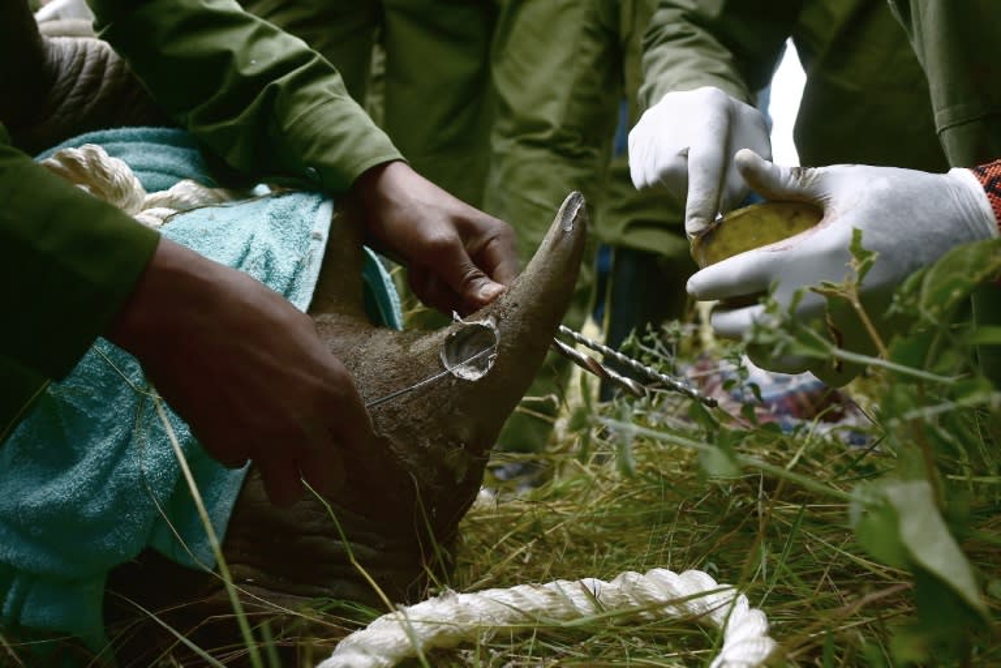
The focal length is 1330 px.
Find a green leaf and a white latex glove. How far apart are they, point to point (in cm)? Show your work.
Green leaf: at (913, 534), depth ~ 64.7 cm
White latex glove: at (696, 150), depth ~ 111.0 cm
Gap across the image ~ 25.3 cm
Depth gap = 111.0 - 64.7 = 46.3 cm
Distance = sqrt(gap across the image**2 + depth gap**2) = sqrt(25.3**2 + 46.3**2) = 52.8 cm
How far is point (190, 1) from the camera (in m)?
1.21
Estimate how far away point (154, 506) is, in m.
0.92
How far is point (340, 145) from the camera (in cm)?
115.9
